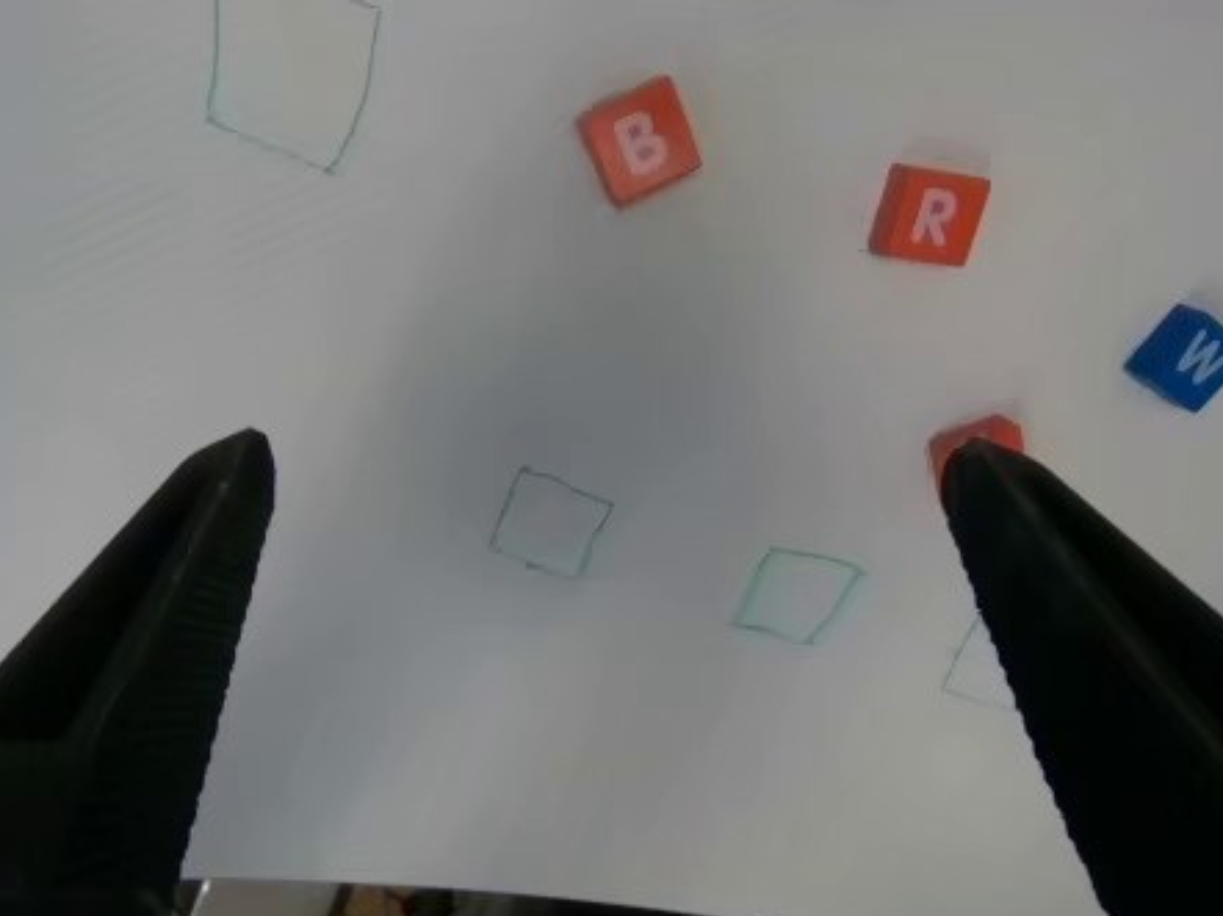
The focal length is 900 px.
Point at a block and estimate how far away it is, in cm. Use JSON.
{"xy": [637, 128], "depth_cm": 27.3}
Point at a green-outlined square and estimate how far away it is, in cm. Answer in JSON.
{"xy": [803, 582], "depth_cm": 37.3}
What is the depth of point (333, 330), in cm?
30.6
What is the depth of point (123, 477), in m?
0.319
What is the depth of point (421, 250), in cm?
29.8
